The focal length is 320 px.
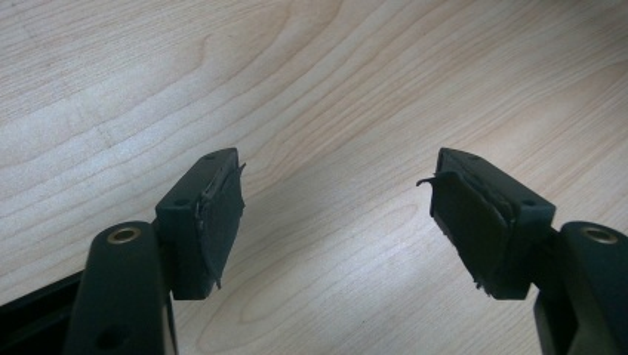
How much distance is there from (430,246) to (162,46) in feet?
0.56

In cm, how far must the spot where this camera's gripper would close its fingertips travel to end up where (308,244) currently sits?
5.3

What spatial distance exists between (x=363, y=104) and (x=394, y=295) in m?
0.10

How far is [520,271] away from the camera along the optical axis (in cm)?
7.5

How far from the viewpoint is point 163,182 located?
0.492 ft

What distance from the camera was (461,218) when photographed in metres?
0.09

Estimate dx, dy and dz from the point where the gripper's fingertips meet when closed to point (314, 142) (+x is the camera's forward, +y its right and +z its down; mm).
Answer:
(53, -9, -26)

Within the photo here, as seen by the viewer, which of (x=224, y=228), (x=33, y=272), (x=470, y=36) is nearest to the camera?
(x=224, y=228)

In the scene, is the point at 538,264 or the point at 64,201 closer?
the point at 538,264

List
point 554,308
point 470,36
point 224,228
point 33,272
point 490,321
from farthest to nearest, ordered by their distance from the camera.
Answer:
point 470,36 > point 490,321 > point 33,272 > point 224,228 > point 554,308

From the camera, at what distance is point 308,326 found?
0.498 ft

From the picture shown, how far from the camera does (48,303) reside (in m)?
0.06

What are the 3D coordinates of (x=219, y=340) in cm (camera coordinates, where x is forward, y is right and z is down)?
(14.4, -4.2, 7.4)

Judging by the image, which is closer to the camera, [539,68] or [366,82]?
[366,82]

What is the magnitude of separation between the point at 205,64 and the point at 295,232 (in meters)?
0.10

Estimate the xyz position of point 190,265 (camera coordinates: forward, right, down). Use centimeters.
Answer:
(7.6, -2.9, 2.1)

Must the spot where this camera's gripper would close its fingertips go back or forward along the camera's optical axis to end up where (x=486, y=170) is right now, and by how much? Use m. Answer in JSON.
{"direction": "back", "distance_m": 0.026}

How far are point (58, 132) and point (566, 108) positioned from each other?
282 millimetres

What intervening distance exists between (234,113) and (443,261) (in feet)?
0.44

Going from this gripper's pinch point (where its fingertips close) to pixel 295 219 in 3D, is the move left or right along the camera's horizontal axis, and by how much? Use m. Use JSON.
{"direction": "left", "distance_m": 0.019}

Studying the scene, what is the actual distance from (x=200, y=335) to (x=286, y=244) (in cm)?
5.5

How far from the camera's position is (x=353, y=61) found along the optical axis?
17.9cm

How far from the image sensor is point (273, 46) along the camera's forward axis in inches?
6.74

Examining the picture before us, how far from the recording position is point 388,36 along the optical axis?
0.19 metres

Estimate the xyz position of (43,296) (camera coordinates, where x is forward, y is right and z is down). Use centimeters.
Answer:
(6.3, -5.4, 2.4)

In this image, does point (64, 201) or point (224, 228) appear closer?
point (224, 228)

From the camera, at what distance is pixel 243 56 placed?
167 mm
